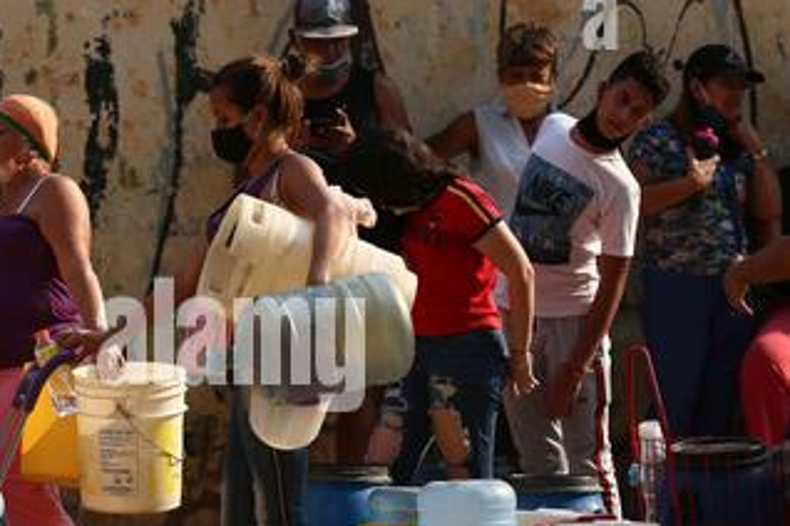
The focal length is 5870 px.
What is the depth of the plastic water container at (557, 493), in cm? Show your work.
Opposite edges: (515, 492), (604, 495)
Actual size ~ 28.9 cm
Size in the image = sqrt((604 - 515)**2 + (495 - 492)**2) = 89 px
Depth = focal length * actual size / size in the image = 5870 * 28.9 / 89 = 1906.1 cm
